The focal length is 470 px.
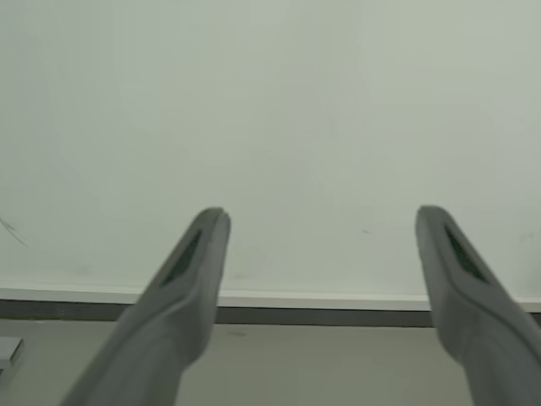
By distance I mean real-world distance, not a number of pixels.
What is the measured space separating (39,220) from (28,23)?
28.5 cm

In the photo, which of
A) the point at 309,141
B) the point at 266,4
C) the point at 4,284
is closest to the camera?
the point at 266,4

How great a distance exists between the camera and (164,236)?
0.729 m

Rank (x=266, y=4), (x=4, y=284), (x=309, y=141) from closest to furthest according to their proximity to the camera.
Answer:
(x=266, y=4) → (x=309, y=141) → (x=4, y=284)

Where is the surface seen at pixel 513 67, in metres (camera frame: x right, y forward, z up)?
(0.336, 0.602, 0.188)

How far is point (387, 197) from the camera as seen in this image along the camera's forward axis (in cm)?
69.9

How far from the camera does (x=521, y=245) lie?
2.443 ft

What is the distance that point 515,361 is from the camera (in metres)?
0.065

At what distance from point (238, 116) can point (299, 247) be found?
236 millimetres

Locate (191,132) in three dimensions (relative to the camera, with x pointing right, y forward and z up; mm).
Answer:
(-108, 650, 98)

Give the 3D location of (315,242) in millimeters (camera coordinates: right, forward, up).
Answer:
(73, 738, -64)

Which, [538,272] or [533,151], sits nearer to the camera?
[533,151]

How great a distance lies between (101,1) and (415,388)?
2.319 ft

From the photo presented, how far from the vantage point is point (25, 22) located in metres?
0.583

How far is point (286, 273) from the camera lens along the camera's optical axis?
76.7 centimetres

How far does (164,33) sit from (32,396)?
0.531 meters

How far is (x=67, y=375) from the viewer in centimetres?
71.0

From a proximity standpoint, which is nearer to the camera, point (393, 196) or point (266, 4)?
point (266, 4)

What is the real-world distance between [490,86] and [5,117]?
2.179 ft

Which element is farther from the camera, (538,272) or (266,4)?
(538,272)

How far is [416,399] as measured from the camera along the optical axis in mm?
696

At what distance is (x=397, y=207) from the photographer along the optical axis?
707 millimetres

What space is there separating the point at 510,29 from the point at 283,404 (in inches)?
24.21
